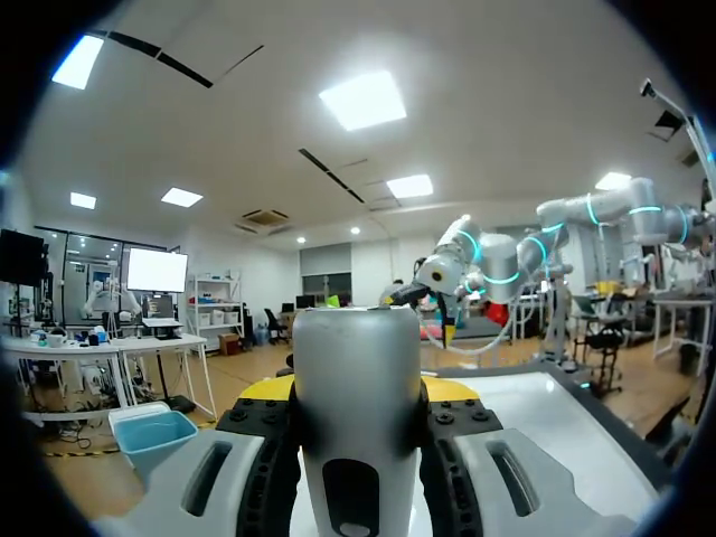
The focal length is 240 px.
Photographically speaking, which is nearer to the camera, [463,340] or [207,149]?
[463,340]

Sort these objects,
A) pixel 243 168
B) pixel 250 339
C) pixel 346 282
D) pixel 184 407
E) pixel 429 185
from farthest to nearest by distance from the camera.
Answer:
pixel 346 282, pixel 250 339, pixel 429 185, pixel 243 168, pixel 184 407

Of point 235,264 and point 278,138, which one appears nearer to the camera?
point 278,138

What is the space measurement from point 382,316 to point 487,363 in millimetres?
3064

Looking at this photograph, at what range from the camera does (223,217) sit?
3745mm

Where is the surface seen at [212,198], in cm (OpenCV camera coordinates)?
(-235.6, -122.0, 298.8)

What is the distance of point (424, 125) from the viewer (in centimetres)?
193.9

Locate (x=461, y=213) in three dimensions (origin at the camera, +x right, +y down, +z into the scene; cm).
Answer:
(180.8, -118.4, 401.5)

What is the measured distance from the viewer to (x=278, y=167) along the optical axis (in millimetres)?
2515

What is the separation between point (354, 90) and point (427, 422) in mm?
2018

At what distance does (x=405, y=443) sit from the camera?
7.3cm

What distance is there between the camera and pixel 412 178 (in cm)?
300.4

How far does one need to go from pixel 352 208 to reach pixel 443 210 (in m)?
1.609

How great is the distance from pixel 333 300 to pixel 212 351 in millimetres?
3158

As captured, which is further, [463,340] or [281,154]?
[281,154]

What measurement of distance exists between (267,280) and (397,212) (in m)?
3.547

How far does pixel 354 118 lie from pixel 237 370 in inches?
137.20

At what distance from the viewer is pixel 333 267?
19.383 feet

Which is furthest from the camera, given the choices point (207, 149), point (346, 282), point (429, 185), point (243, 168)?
point (346, 282)

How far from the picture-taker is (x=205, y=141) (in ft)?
5.668

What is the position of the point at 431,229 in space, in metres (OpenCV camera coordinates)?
(1.495, -1.044, 5.033)

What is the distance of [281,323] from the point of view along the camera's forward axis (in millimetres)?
5567

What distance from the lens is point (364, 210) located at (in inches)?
159.92
